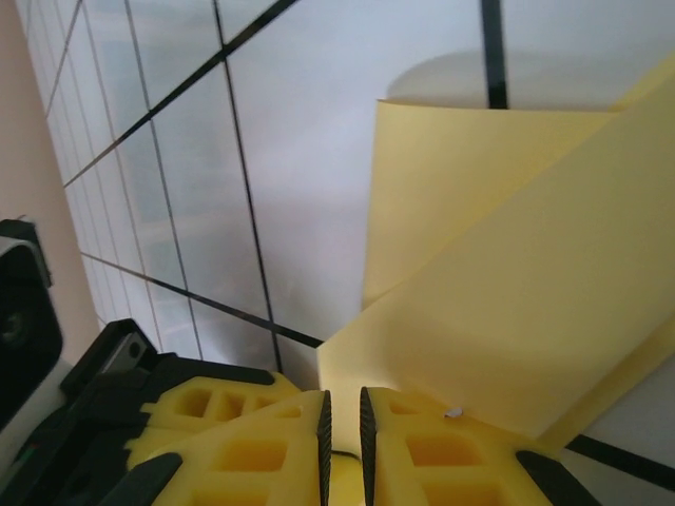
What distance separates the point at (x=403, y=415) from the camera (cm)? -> roughly 7.5 cm
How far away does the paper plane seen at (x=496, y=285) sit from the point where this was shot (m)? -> roughly 0.072 m
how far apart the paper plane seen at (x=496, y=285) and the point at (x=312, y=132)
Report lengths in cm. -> roughly 6.7 cm
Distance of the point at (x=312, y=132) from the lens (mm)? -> roughly 114 mm
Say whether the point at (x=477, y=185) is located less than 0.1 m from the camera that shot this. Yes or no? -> yes
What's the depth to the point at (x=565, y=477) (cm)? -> roughly 5.6 cm
